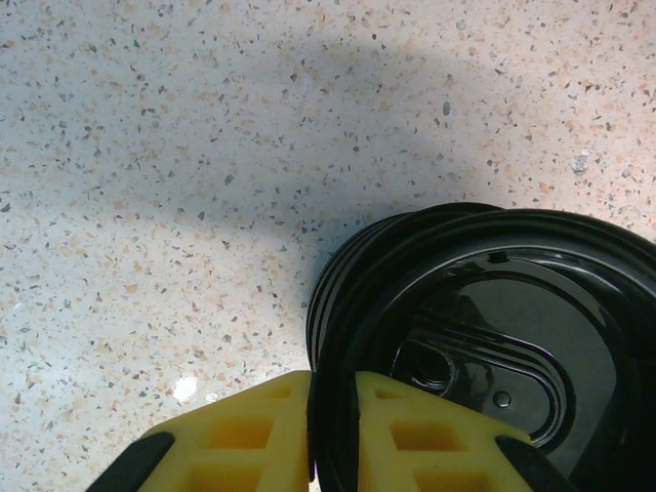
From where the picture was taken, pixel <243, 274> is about 17.0 cm away.
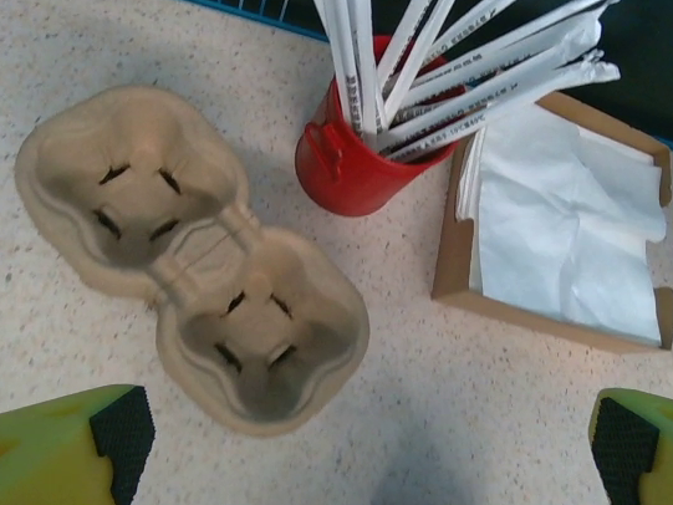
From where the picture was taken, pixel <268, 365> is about 30.8 cm away.
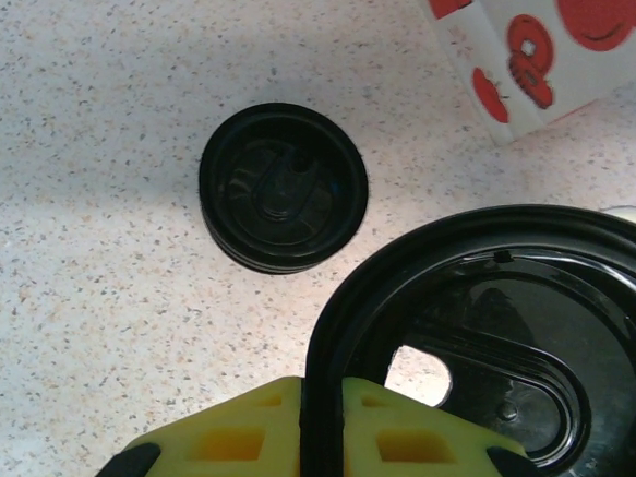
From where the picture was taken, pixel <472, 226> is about 8.8 cm away.
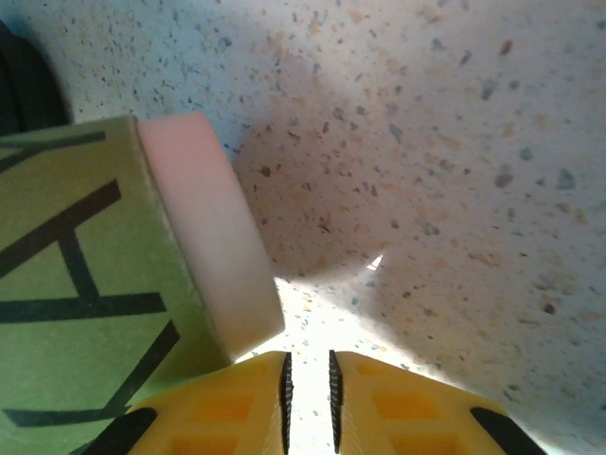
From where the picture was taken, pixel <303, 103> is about 9.2 cm away.
